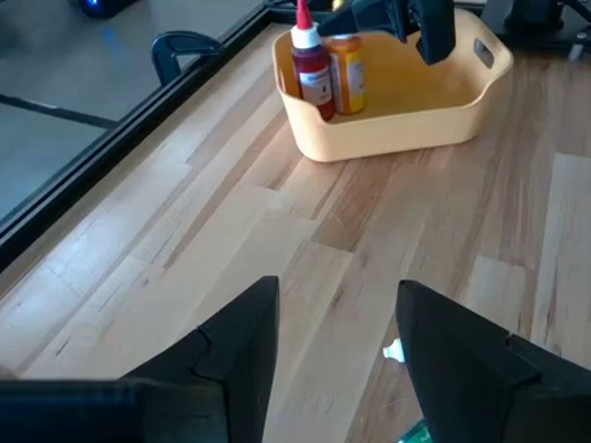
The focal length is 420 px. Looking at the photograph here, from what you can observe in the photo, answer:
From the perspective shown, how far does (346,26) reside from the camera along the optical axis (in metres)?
0.373

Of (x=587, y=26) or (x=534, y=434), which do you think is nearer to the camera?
(x=534, y=434)

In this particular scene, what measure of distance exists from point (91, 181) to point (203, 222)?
5.57 inches

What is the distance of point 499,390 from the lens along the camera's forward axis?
5.9 centimetres

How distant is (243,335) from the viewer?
72mm

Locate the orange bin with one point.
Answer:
(411,107)

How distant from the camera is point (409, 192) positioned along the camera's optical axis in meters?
0.369

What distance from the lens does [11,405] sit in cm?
3.5

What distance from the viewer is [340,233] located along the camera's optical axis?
1.138 ft

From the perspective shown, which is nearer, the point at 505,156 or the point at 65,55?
the point at 505,156

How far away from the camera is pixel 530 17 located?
19.40 inches

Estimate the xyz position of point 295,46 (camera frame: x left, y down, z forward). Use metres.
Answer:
(0.000, -0.164, 0.395)

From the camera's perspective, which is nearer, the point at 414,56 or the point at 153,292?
the point at 153,292

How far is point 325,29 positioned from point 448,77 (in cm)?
15.9

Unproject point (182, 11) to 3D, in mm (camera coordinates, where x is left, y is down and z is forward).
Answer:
(802, -1496, 3018)

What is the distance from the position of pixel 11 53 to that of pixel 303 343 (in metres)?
3.398

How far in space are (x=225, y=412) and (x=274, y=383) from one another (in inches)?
8.68

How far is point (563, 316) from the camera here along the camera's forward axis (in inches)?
10.74
